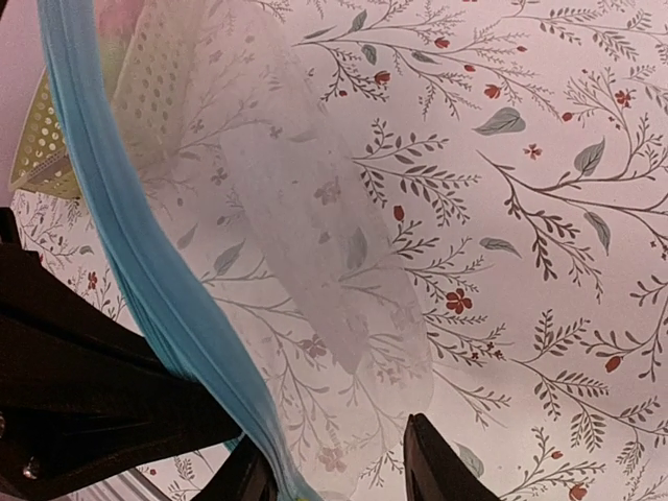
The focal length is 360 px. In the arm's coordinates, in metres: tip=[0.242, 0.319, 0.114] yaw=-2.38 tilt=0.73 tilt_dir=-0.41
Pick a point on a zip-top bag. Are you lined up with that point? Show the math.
Zip-top bag: pixel (312, 210)
Where the gripper would land if it went straight down: (401, 378)
Gap right in the image ≈ -0.051 m
Gap up in the image ≈ 0.103 m
Image right, in the arm's axes = (cos(yaw), sin(yaw)) = (cos(-2.38), sin(-2.38)) = (-0.724, -0.690)
Image up, in the arm's axes = (-sin(yaw), cos(yaw)) = (0.690, -0.724)
Move = gap right × image right + gap up × image up = -0.051 × (-0.724, -0.690) + 0.103 × (0.690, -0.724) = (0.108, -0.039) m
Target = tip + move = (0.242, 0.319) + (0.108, -0.039) = (0.350, 0.280) m
Length of the move = √(0.108² + (-0.039)²) = 0.115 m
Lined up (within 0.02 m)? 0.115 ≥ 0.02, so no
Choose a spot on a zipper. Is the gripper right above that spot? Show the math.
Zipper: pixel (136, 240)
Where the gripper would land if it went straight down: (401, 378)
Gap right in the image ≈ -0.022 m
Gap up in the image ≈ 0.045 m
Image right, in the arm's axes = (cos(yaw), sin(yaw)) = (cos(-2.38), sin(-2.38)) = (-0.724, -0.690)
Image up, in the arm's axes = (-sin(yaw), cos(yaw)) = (0.690, -0.724)
Move = gap right × image right + gap up × image up = -0.022 × (-0.724, -0.690) + 0.045 × (0.690, -0.724) = (0.047, -0.017) m
Target = tip + move = (0.242, 0.319) + (0.047, -0.017) = (0.289, 0.302) m
Length of the move = √(0.047² + (-0.017)²) = 0.050 m
Lined up (within 0.02 m)? 0.050 ≥ 0.02, so no
